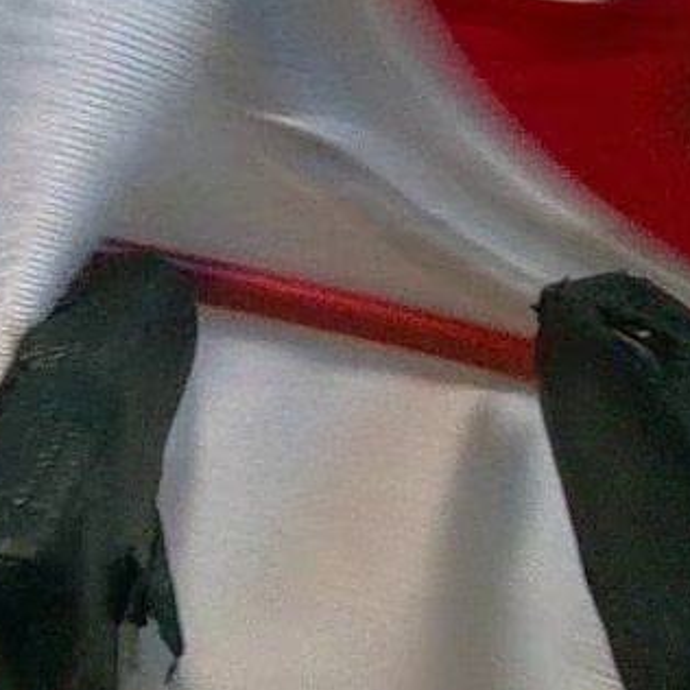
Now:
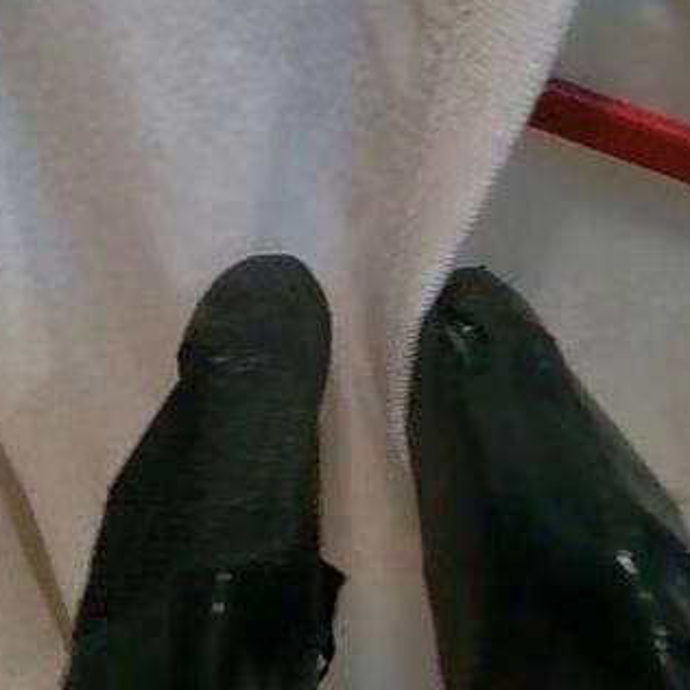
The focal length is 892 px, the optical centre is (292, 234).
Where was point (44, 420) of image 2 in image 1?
out of view
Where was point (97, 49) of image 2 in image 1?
out of view
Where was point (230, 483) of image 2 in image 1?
on the gripper
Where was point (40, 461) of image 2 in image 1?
out of view
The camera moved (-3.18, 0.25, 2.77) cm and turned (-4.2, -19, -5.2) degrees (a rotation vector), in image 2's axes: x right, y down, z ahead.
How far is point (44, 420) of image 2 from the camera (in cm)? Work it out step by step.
Same point in image 1: out of view, so can't triangulate
Estimated depth ≈ 14.6 cm
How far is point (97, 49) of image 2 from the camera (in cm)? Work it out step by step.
Same point in image 1: out of view, so can't triangulate
Estimated depth ≈ 10.9 cm
